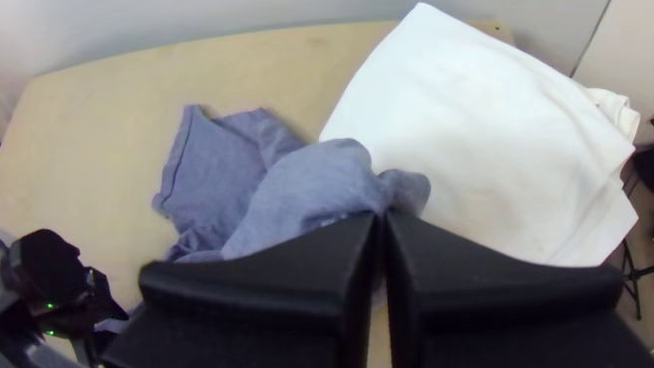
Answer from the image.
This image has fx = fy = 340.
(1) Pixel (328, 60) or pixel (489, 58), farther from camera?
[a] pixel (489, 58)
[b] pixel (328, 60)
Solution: b
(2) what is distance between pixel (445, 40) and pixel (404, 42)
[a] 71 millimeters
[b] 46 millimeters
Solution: b
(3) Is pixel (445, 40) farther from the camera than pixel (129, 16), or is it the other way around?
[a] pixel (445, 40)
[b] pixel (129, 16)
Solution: b
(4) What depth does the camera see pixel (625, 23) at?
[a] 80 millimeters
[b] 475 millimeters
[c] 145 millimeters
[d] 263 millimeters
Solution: b
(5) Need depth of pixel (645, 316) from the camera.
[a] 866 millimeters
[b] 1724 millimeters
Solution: a
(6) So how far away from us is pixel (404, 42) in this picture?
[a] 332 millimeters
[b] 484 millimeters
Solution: a
